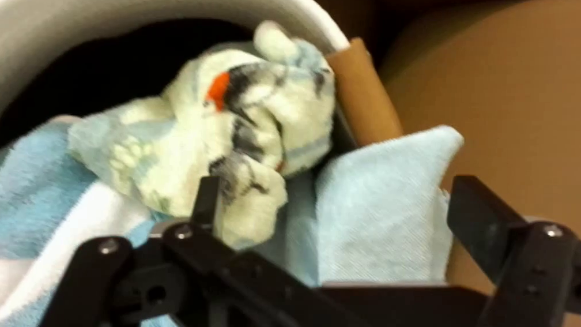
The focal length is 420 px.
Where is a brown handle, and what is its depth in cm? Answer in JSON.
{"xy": [364, 96], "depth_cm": 25.8}
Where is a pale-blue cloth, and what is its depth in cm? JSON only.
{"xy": [381, 211], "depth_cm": 26.2}
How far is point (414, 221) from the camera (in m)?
0.263
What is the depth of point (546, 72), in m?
0.327
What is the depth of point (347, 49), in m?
0.250
